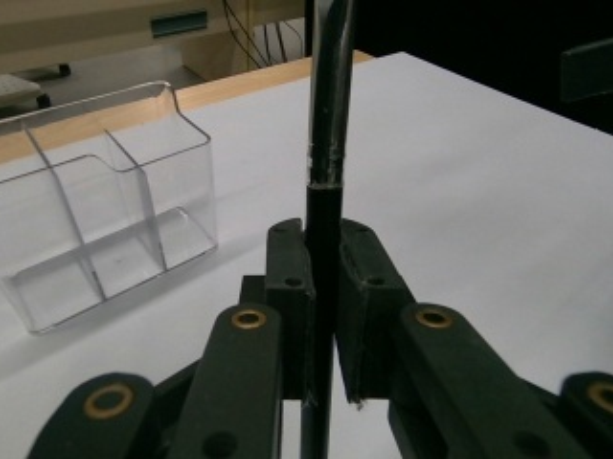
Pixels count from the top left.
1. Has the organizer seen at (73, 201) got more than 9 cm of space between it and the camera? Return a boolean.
true
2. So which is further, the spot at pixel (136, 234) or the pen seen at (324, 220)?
the spot at pixel (136, 234)
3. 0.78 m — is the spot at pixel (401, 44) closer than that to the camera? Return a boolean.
false
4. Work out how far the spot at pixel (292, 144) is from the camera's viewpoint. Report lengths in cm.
40.2 cm
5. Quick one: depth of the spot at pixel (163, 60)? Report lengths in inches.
82.9 in
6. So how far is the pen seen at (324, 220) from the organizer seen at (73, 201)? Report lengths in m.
0.164 m
